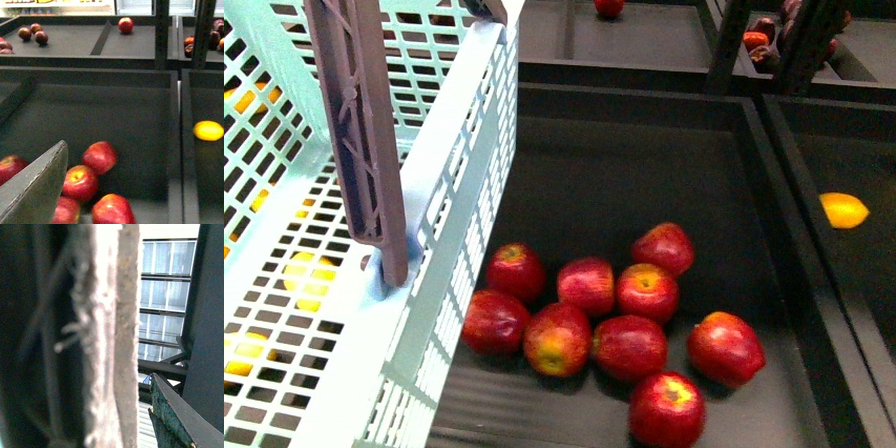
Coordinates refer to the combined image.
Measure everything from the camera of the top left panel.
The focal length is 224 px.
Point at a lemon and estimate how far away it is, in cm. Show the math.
Position in the image: (208, 130)
Opposite edges: (209, 120), (209, 141)
Size in the image = 141 − 120 = 21 px
Physical size ≈ 5.9 cm
Distance = focal length × physical size / size in the image = 224 × 5.9 / 21 = 62.9 cm
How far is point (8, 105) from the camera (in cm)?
79.1
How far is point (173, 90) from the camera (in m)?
0.781
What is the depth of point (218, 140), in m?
0.652
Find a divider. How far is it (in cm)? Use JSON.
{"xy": [179, 149], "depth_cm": 54.9}
